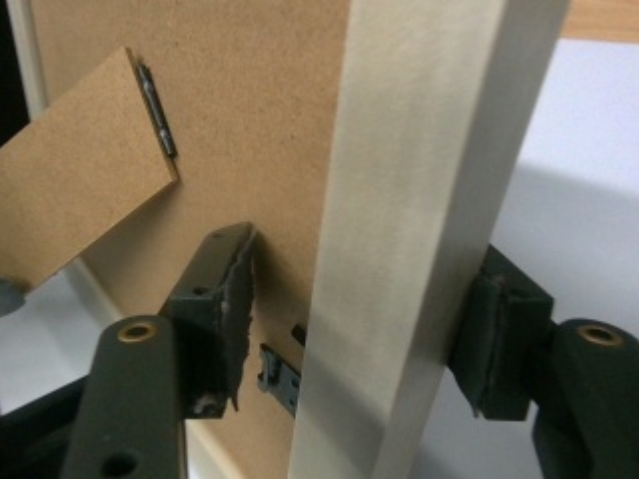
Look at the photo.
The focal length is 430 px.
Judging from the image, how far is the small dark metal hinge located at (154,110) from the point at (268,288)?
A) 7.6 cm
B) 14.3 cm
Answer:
A
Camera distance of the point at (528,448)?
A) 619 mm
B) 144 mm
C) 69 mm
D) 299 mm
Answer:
B
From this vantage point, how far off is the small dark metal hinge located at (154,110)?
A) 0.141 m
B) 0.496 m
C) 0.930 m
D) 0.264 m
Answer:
A
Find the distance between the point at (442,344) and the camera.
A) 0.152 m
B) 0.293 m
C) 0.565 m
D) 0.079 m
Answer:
D
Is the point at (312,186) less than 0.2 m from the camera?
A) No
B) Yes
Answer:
B
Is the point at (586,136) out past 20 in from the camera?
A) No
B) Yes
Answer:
A
